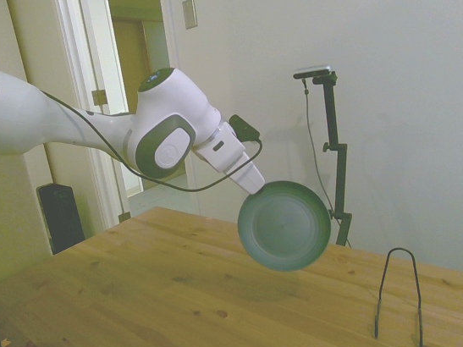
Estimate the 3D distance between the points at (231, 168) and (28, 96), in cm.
32.3
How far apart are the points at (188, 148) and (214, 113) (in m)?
0.088
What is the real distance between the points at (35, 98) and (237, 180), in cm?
33.2
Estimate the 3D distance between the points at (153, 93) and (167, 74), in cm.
3.7
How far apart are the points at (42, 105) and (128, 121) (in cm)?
16.8
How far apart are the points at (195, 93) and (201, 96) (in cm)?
1.3
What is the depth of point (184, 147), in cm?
53.3
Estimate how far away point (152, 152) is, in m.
0.507
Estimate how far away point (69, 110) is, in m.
0.537
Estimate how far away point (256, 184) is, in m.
0.590
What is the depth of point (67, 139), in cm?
54.4
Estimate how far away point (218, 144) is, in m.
0.576
